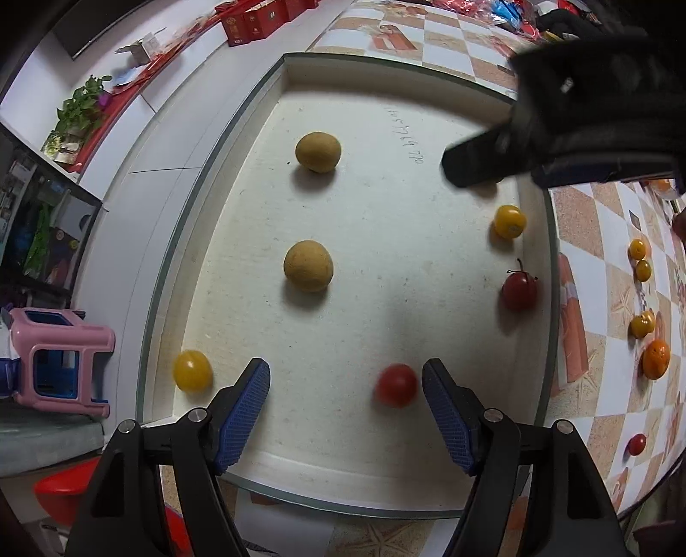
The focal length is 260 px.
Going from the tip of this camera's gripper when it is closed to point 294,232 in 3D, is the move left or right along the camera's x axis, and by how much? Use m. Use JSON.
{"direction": "left", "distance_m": 0.029}

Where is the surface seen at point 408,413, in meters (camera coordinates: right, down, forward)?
(0.034, 0.065, 0.129)

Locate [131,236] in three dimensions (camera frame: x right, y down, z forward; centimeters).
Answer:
(-88.4, -23.3, 80.9)

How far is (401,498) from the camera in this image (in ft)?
0.347

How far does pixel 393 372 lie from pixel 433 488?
8.0 cm

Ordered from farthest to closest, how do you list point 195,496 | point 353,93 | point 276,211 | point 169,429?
point 353,93 > point 276,211 > point 169,429 > point 195,496

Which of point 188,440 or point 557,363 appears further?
point 557,363

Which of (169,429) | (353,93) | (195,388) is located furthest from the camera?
(353,93)

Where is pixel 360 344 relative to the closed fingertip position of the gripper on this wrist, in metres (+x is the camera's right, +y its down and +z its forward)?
(0.008, -0.008, 0.006)

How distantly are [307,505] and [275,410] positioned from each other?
55 millimetres

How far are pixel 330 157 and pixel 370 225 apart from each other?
47 mm

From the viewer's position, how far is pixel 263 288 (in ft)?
0.470

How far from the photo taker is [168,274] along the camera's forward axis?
4.60 inches

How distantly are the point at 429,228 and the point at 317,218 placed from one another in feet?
0.218

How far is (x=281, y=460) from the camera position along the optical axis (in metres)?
0.123

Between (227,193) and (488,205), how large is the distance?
6.93 inches

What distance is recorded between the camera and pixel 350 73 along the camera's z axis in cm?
16.5

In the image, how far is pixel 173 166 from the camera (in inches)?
34.05

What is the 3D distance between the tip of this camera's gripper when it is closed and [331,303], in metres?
0.031

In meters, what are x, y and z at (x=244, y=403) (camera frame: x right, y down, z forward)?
(-0.036, 0.039, 0.083)

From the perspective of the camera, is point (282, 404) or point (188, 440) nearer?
point (188, 440)

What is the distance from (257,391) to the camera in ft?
0.320

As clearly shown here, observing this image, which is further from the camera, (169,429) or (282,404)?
(282,404)

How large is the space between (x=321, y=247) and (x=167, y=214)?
1000 millimetres

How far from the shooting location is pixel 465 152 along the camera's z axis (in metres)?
0.079

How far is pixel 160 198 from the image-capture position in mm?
835

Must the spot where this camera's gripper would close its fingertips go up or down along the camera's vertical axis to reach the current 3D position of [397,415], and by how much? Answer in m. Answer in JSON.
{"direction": "down", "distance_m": 0.031}
